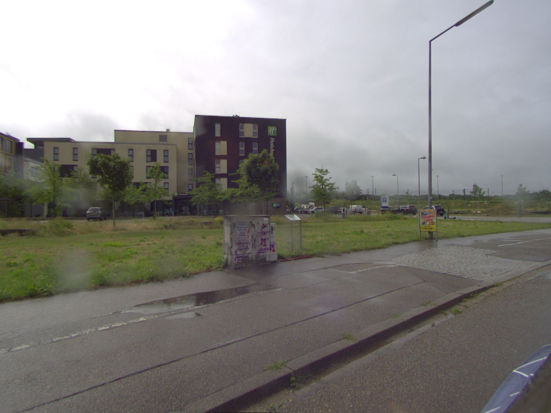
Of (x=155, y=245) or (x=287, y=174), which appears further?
(x=287, y=174)

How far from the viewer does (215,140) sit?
5621 centimetres

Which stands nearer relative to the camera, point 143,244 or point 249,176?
point 143,244

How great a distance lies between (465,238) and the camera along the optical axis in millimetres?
14701

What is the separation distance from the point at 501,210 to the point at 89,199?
205 ft

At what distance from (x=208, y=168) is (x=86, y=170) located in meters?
36.9

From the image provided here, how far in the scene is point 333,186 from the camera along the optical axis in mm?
39811

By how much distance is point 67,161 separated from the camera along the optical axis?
2307 inches

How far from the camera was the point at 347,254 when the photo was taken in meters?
10.0

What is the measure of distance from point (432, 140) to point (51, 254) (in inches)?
590

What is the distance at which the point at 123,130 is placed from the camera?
63992mm

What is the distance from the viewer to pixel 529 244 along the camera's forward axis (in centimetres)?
1268

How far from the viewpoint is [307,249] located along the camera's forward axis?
1007 cm

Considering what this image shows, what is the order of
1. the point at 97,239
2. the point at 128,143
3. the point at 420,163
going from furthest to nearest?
the point at 128,143 → the point at 420,163 → the point at 97,239

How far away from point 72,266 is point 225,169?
4982cm

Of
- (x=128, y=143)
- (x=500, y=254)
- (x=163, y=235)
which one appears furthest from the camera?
(x=128, y=143)

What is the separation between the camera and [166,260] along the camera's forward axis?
8.18 metres

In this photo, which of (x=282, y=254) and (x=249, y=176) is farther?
(x=249, y=176)

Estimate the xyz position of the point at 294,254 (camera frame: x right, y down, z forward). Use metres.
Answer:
(0.49, 1.23, 9.11)

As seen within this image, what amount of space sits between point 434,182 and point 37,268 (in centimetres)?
1455

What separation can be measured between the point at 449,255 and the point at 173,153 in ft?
196

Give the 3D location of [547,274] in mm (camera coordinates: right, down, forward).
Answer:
(5910, 1436, 7972)

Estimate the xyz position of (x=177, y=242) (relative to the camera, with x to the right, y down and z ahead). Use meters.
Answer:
(-3.89, 1.36, 13.34)
